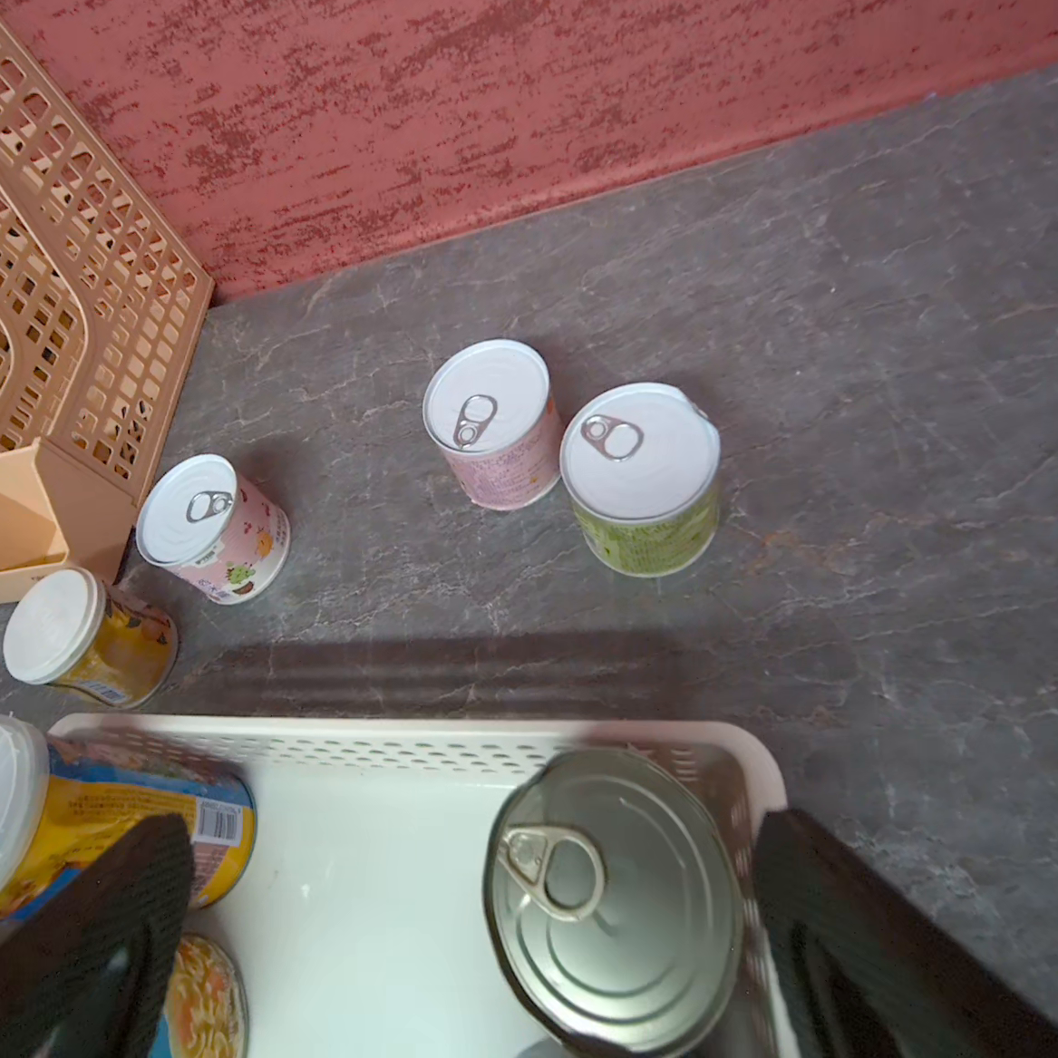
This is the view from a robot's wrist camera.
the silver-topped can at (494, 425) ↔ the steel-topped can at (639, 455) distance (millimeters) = 82
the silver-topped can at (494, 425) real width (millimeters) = 70
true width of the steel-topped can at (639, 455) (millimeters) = 70
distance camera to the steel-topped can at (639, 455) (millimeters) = 298
